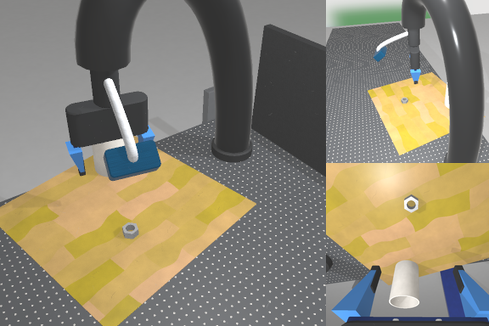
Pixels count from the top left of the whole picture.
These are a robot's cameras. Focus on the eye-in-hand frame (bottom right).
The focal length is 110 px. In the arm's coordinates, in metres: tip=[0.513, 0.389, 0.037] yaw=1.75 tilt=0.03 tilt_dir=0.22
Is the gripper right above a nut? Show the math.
Nut: at (409, 207)
Spot straight below the gripper: (416, 223)
Offset right in the picture ≈ -0.012 m
Offset up in the picture ≈ 0.038 m
Picture right, in the arm's axes = (cos(yaw), sin(yaw)) = (cos(1.75), sin(1.75)) = (-0.178, 0.984)
Picture up, in the arm's axes = (-sin(yaw), cos(yaw)) = (-0.984, -0.178)
Move = offset right × picture right + offset up × picture up = -0.012 × (-0.178, 0.984) + 0.038 × (-0.984, -0.178) = (-0.035, -0.019) m
Goal = tip + move = (0.513, 0.389) + (-0.035, -0.019) = (0.478, 0.370) m
Length of the move = √((-0.035)² + (-0.019)²) = 0.040 m
Lined up (within 0.02 m)? 0.040 ≥ 0.02, so no
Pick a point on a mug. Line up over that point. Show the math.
Mug: at (405, 285)
Spot straight below the gripper: (416, 223)
Offset right in the picture ≈ -0.027 m
Offset up in the picture ≈ -0.119 m
Picture right, in the arm's axes = (cos(yaw), sin(yaw)) = (cos(1.75), sin(1.75)) = (-0.178, 0.984)
Picture up, in the arm's axes = (-sin(yaw), cos(yaw)) = (-0.984, -0.178)
Move = offset right × picture right + offset up × picture up = -0.027 × (-0.178, 0.984) + (-0.119) × (-0.984, -0.178) = (0.122, -0.005) m
Goal = tip + move = (0.513, 0.389) + (0.122, -0.005) = (0.635, 0.384) m
Length of the move = √(0.122² + (-0.005)²) = 0.122 m
Lined up to begin with (within 0.02 m)? 0.122 ≥ 0.02, so no
